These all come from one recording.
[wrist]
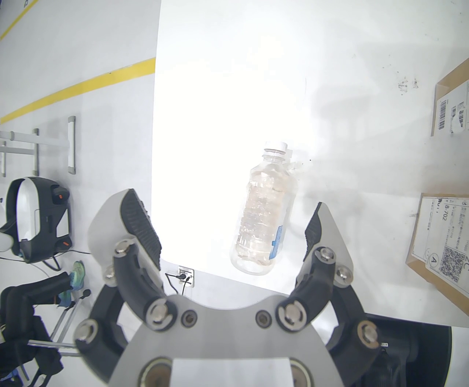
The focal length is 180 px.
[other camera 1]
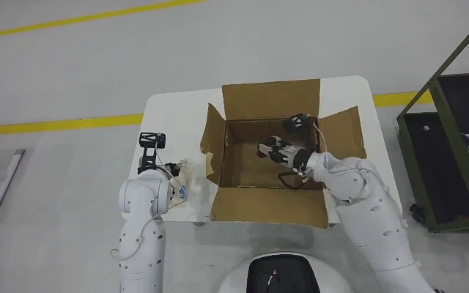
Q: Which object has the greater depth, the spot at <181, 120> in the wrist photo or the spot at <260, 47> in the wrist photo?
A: the spot at <181, 120> in the wrist photo
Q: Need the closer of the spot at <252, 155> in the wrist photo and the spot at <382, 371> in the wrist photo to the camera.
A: the spot at <252, 155> in the wrist photo
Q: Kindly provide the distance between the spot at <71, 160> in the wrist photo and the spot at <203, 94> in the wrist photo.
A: ~1658 mm
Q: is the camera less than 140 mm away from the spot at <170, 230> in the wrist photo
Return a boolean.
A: false
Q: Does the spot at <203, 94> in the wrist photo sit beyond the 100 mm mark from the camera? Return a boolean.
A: true
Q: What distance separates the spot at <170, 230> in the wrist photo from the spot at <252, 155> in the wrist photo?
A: ~217 mm
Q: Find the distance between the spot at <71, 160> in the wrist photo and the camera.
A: ~1380 mm
